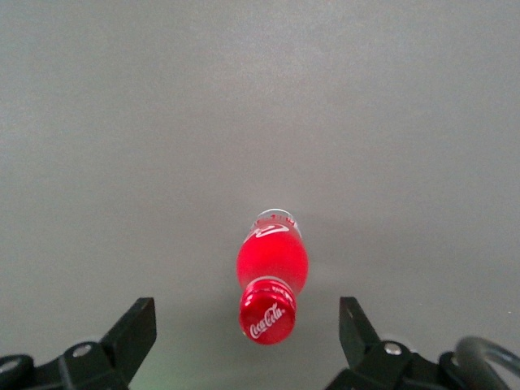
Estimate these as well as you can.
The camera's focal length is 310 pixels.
Left or right: where is the upright coke bottle at 272,284 relative to the jaws? Right
How far away from the viewer does the upright coke bottle at 272,284 sit? Report lengths in mm. Around 150 mm
